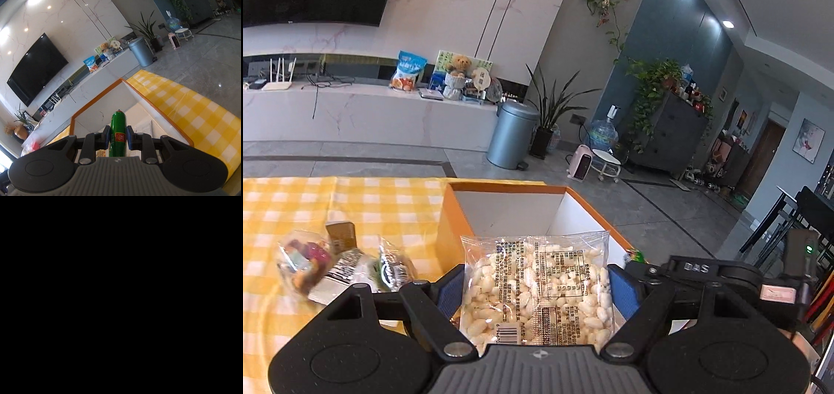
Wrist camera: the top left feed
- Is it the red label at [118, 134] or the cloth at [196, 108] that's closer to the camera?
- the red label
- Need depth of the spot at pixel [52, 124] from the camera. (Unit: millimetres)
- 1702mm
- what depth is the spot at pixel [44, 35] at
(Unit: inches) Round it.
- 48in
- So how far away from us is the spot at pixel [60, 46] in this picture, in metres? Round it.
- 1.44m
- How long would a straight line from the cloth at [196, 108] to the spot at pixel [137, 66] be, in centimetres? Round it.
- 152cm
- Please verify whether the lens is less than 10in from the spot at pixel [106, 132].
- yes
